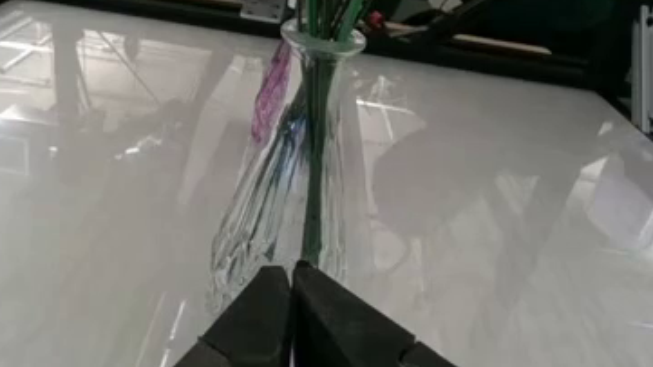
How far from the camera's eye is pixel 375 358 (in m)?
0.070

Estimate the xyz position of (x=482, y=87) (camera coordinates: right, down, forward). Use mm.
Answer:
(181, -114, 731)

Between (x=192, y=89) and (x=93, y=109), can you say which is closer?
(x=93, y=109)

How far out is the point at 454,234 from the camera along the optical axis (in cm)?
43.6

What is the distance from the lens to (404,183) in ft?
1.591

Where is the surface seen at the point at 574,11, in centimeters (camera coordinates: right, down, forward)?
(32.8, -23.1, 84.6)

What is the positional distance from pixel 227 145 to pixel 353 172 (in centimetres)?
10.6

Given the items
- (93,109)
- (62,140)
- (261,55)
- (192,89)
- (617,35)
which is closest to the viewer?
(62,140)

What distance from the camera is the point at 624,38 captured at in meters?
0.766

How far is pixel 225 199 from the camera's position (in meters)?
0.408

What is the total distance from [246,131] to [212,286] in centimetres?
20.6

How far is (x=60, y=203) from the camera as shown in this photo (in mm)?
362

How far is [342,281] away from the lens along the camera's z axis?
36.1 cm

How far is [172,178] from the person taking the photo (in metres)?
0.417

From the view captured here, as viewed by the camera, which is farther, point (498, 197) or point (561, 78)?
point (561, 78)

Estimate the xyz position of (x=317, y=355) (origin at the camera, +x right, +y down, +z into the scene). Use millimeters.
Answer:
(-2, 24, 83)

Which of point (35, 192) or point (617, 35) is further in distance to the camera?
point (617, 35)

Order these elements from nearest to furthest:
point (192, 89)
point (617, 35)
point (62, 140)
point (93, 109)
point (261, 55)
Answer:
point (62, 140)
point (93, 109)
point (192, 89)
point (261, 55)
point (617, 35)

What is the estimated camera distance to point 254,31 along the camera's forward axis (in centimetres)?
74.2

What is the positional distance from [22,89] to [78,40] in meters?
0.149

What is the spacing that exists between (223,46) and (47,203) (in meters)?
0.375

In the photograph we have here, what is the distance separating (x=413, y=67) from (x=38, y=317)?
0.576 m

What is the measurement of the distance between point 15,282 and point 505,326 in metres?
0.280
